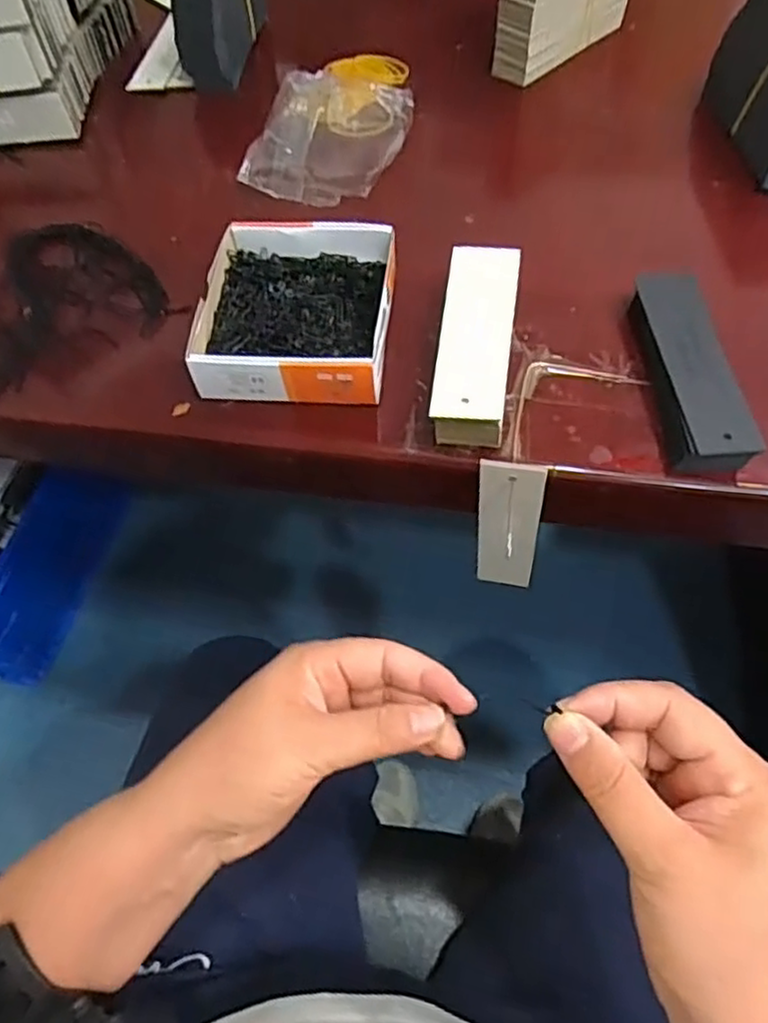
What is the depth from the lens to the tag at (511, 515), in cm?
38.3
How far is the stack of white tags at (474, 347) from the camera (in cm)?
37.2
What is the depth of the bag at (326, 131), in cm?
50.8
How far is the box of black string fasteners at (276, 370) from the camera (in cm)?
38.7
